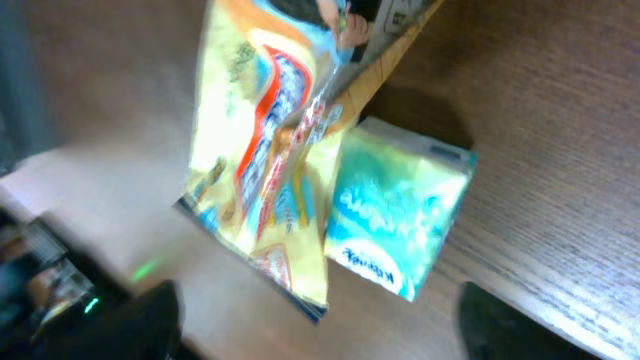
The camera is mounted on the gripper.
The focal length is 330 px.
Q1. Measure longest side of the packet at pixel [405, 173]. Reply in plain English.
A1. Probably 7.6 cm.

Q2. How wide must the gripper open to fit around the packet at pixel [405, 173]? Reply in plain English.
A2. Looks like 5.1 cm.

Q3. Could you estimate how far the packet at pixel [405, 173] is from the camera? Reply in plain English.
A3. 13.0 cm.

